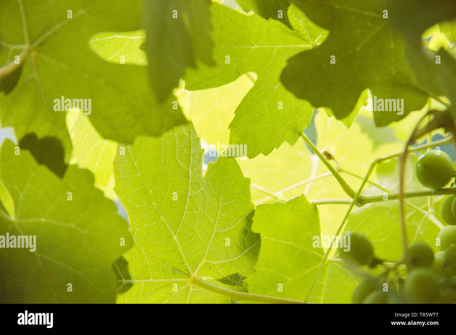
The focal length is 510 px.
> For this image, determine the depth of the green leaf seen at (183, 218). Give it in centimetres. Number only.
20.0
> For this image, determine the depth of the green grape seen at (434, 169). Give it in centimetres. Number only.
18.5
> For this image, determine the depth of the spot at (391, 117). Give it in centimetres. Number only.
18.4
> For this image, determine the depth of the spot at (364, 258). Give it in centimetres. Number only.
16.7
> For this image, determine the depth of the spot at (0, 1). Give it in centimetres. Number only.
17.4
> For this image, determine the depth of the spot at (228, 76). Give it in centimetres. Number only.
20.1
